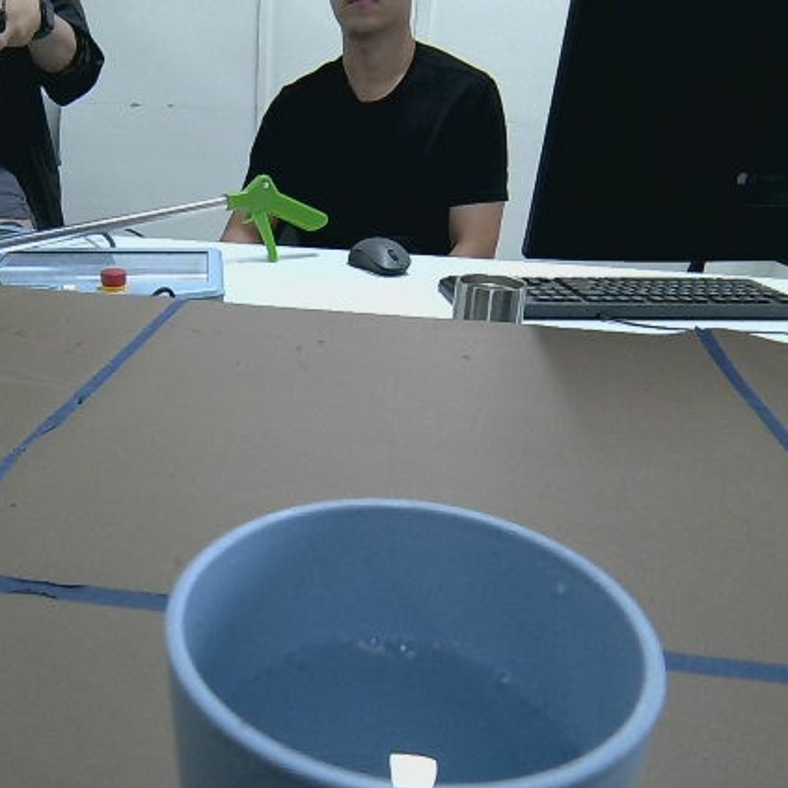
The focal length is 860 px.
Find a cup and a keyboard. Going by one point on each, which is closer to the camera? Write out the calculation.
Cup: at (418, 693), depth ≈ 17.9 cm
Keyboard: at (699, 297), depth ≈ 108.8 cm
Comparison: 17.9 < 108.8
Closer to the camera: cup
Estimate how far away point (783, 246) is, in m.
0.744
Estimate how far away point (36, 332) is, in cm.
61.0
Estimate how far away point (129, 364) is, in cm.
55.7
